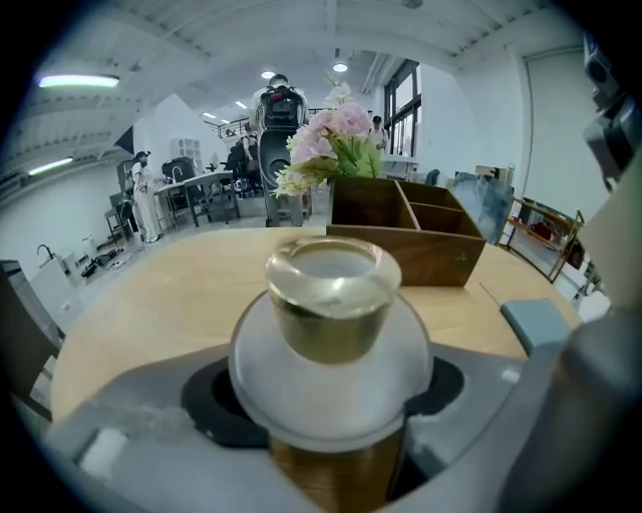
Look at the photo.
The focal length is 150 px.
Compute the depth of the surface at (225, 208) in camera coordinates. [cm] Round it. Around 207cm
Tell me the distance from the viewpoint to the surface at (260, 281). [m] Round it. Around 0.17m
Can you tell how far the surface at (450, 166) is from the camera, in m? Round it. Around 1.74m
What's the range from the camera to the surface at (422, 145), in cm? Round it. Around 235cm
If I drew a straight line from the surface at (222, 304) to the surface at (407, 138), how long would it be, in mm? Around 4983mm
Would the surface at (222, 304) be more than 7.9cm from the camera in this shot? Yep
